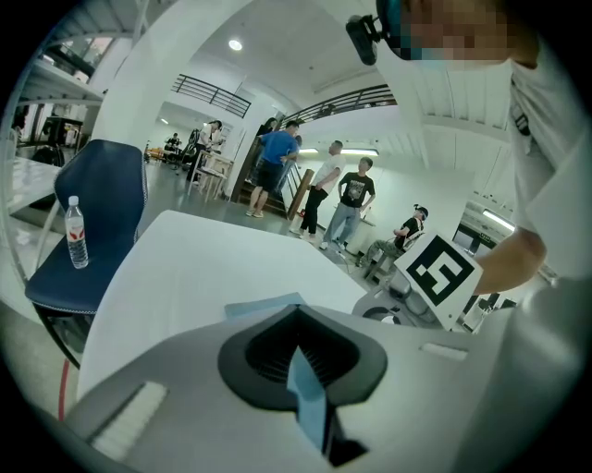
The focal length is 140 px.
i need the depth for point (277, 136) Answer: Its depth is about 1.88 m.
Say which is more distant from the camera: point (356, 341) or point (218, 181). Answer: Point (218, 181), by depth.
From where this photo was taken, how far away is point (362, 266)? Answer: Point (362, 266) sits about 2.31 m away.
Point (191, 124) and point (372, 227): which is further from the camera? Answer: That's point (191, 124).
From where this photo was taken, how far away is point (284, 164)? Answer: Roughly 2.09 m.
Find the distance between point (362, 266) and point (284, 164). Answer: Around 2.17 m.
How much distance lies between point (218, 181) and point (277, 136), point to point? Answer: About 1.22 m apart.
